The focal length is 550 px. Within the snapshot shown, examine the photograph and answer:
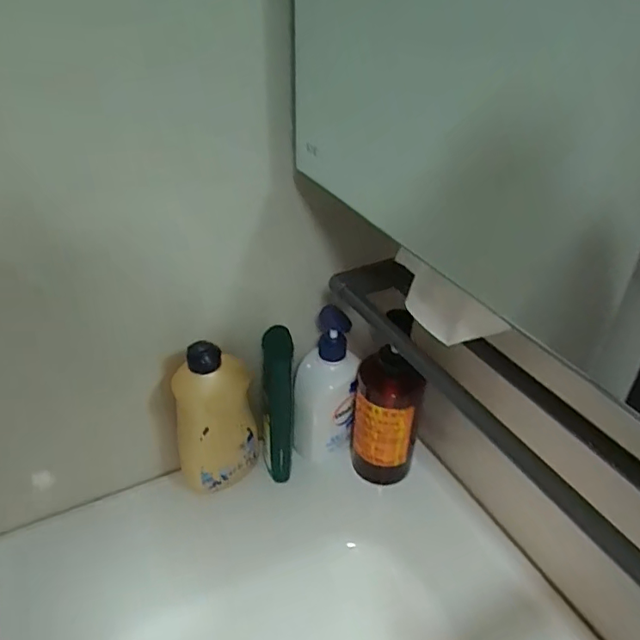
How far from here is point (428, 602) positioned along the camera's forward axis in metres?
0.54

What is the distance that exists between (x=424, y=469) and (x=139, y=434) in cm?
32.8

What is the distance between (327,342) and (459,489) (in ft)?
0.77

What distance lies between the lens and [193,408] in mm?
551

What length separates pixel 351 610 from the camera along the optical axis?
0.53 metres

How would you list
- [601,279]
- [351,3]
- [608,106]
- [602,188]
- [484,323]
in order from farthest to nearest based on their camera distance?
1. [601,279]
2. [602,188]
3. [608,106]
4. [351,3]
5. [484,323]

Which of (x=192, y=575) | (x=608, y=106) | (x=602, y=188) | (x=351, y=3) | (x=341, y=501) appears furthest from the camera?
(x=602, y=188)

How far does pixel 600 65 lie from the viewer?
68.2cm

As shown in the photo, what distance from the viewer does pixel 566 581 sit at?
1.990 ft

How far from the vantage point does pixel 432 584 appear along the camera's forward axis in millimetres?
548

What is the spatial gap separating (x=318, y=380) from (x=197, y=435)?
14.1cm

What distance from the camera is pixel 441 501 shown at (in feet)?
2.03

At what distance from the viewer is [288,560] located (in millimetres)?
567

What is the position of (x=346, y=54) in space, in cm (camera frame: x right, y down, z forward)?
(2.4, -24.3, 50.3)

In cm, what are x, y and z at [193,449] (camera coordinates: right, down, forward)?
(-13.3, 13.6, 57.6)

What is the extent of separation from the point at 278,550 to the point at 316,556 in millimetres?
41

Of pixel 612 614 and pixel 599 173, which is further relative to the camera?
pixel 599 173

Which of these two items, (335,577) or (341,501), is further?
(341,501)

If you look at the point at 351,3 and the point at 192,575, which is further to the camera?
the point at 192,575

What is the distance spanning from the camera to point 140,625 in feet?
1.66

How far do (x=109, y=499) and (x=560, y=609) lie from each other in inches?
18.87

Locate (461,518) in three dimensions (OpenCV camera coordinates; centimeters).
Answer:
(15.5, 21.7, 60.1)

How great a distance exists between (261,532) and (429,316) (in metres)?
0.33
